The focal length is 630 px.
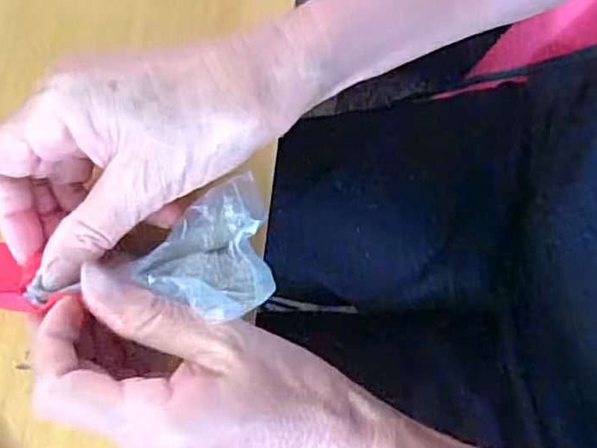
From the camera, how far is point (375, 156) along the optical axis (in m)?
0.408

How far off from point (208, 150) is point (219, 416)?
0.303 ft

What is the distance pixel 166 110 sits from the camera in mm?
218

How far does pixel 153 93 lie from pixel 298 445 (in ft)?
0.443

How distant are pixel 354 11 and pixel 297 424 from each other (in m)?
0.155

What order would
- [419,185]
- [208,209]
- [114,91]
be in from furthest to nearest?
[419,185], [208,209], [114,91]

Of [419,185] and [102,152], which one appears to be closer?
[102,152]

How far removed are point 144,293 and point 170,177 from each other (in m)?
0.045

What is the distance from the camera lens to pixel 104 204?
8.96 inches

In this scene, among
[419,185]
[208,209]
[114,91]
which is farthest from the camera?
[419,185]

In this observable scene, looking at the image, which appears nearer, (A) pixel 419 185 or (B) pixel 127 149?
(B) pixel 127 149

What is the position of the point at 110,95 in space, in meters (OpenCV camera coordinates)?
(-0.065, -0.045, 0.213)

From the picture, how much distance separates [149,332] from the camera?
0.225 m

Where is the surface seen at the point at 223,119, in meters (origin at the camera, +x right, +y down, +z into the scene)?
(-0.027, -0.037, 0.223)

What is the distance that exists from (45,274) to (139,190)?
5.2cm

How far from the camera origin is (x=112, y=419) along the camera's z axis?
0.204 m

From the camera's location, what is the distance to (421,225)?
417mm

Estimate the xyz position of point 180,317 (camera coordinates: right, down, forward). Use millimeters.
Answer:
(-43, 34, 227)

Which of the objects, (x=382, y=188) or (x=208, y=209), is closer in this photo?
(x=208, y=209)

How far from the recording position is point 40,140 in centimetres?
21.7

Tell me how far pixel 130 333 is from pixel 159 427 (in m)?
0.037

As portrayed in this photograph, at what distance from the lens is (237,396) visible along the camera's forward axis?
21.7 cm

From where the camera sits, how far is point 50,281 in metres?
0.236
